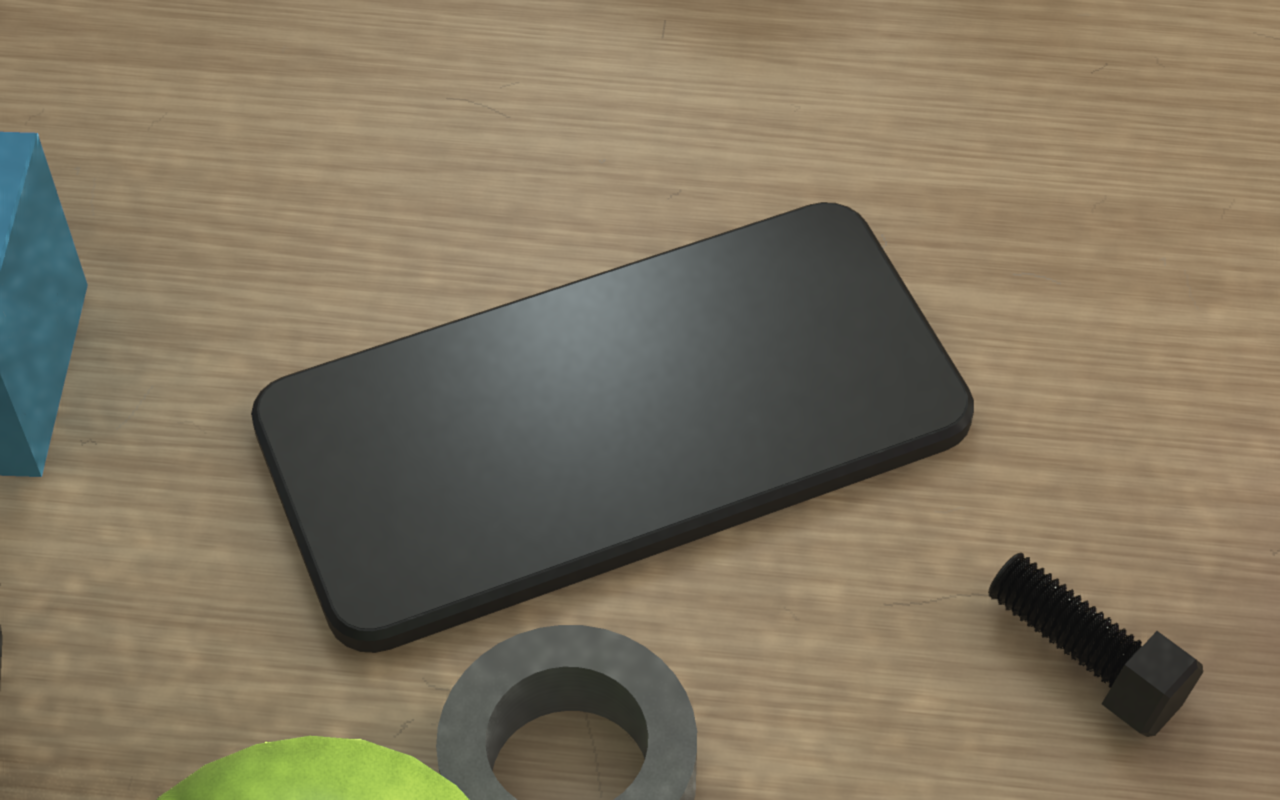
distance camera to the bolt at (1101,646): 46 centimeters
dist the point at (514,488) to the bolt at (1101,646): 13 centimeters
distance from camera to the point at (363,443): 50 centimeters
